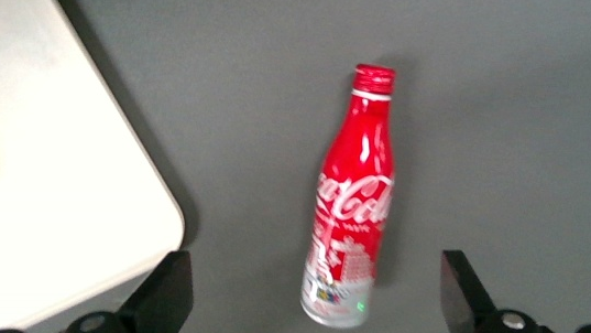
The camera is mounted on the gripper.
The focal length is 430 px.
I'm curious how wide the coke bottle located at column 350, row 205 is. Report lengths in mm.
50 mm.

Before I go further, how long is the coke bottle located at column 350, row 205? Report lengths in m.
0.185 m.

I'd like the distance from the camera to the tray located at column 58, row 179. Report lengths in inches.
12.7 in.

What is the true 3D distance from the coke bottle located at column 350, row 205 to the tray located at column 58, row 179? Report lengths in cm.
22.6 cm.

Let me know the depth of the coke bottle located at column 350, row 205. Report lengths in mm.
278 mm.

